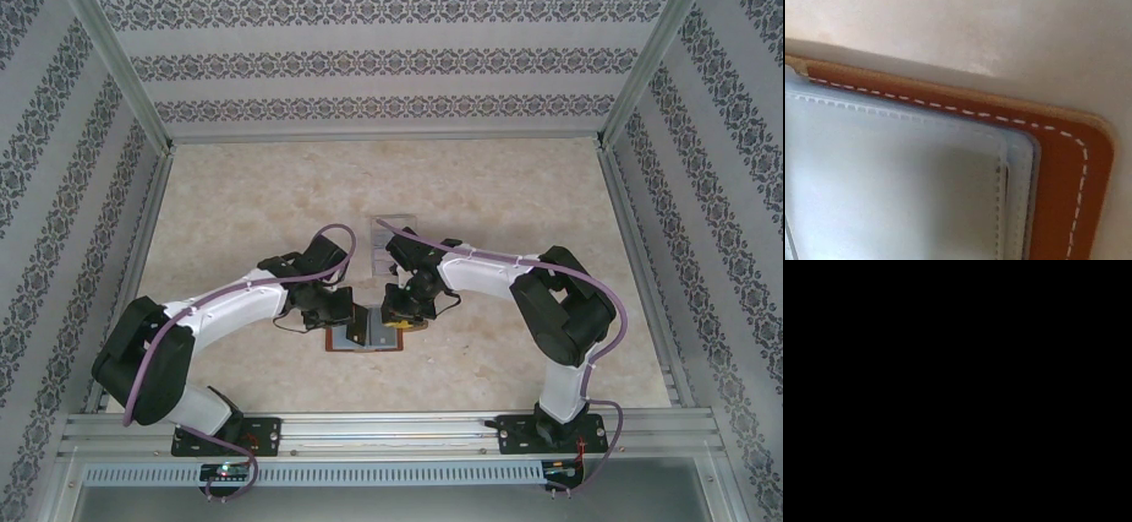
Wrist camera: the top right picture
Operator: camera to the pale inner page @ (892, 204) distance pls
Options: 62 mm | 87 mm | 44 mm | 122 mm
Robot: 87 mm
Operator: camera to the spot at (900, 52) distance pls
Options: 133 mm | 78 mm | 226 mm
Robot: 78 mm
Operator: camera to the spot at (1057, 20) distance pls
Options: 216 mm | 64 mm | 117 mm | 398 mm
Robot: 64 mm
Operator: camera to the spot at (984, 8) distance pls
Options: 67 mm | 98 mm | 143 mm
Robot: 67 mm
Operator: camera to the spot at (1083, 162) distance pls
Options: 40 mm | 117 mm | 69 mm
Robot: 69 mm
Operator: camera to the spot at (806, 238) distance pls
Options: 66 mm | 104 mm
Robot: 104 mm
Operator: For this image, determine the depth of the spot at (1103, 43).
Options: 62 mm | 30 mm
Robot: 62 mm
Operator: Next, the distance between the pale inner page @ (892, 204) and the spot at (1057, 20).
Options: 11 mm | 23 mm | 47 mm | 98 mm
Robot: 47 mm
